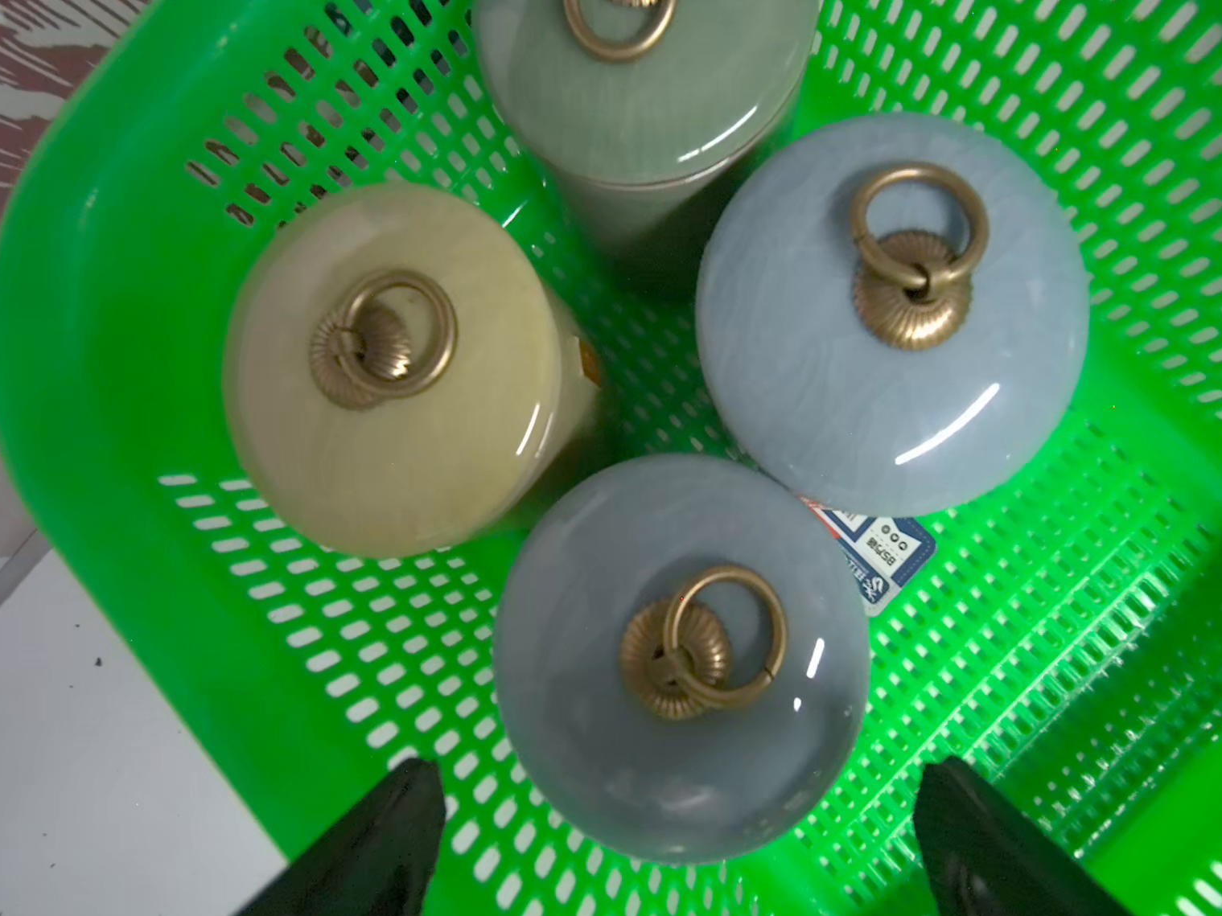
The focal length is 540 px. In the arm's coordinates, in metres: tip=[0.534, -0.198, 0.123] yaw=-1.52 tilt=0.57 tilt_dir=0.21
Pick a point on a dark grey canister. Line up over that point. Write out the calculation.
Dark grey canister: at (679, 659)
Going straight down, the gripper lands at: (686, 757)
Offset right in the picture ≈ -0.001 m
Offset up in the picture ≈ 0.018 m
Picture right, in the arm's axes = (cos(yaw), sin(yaw)) = (cos(-1.52), sin(-1.52)) = (0.051, -0.999)
Picture up, in the arm's axes = (-sin(yaw), cos(yaw)) = (0.999, 0.051)
Move = offset right × picture right + offset up × picture up = -0.001 × (0.051, -0.999) + 0.018 × (0.999, 0.051) = (0.018, 0.002) m
Goal = tip + move = (0.534, -0.198) + (0.018, 0.002) = (0.552, -0.196) m
Distance to move = √(0.018² + 0.002²) = 0.018 m
Lined up already (within 0.02 m)? 0.018 < 0.02, so yes
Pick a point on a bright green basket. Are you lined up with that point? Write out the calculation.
Bright green basket: at (128, 334)
Going straight down, the gripper lands at: (686, 757)
Offset right in the picture ≈ -0.142 m
Offset up in the picture ≈ 0.087 m
Picture right, in the arm's axes = (cos(yaw), sin(yaw)) = (cos(-1.52), sin(-1.52)) = (0.051, -0.999)
Picture up, in the arm's axes = (-sin(yaw), cos(yaw)) = (0.999, 0.051)
Move = offset right × picture right + offset up × picture up = -0.142 × (0.051, -0.999) + 0.087 × (0.999, 0.051) = (0.080, 0.146) m
Goal = tip + move = (0.534, -0.198) + (0.080, 0.146) = (0.614, -0.052) m
Distance to move = √(0.080² + 0.146²) = 0.166 m
Lined up (within 0.02 m)? 0.166 ≥ 0.02, so no
